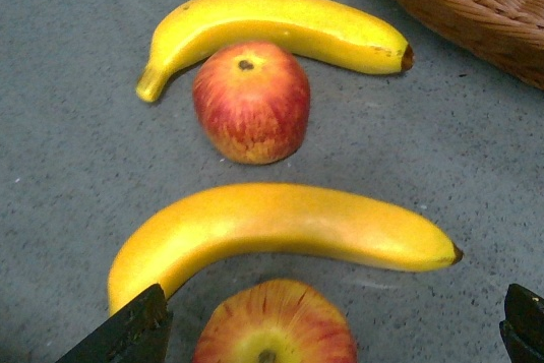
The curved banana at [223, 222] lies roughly 12 cm from the fingertips.
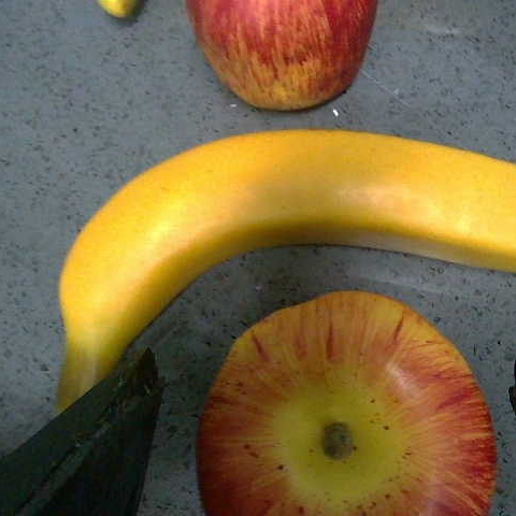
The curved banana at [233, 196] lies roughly 6 cm from the fingertips.
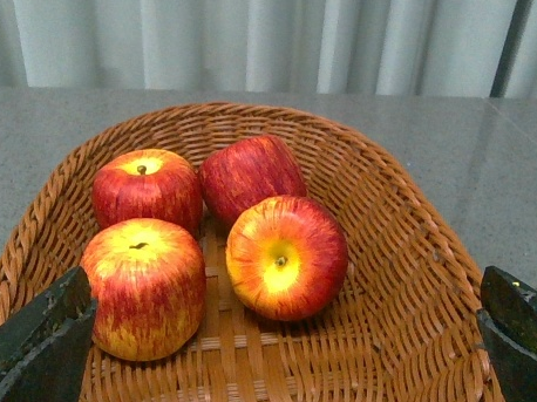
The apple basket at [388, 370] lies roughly 18 cm from the fingertips.
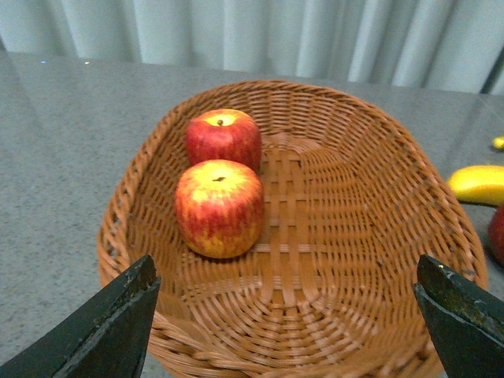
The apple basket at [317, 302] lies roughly 13 cm from the fingertips.
